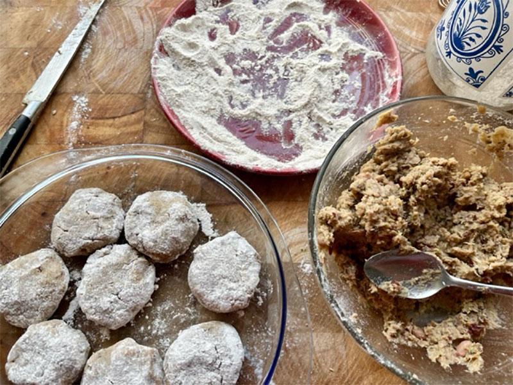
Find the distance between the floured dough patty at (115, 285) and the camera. 538 mm
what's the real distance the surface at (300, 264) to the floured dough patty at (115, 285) 141 mm
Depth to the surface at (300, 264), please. 559 mm
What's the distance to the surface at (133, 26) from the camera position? 625 mm
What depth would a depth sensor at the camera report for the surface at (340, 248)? 516 mm
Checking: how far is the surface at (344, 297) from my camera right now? 514 mm
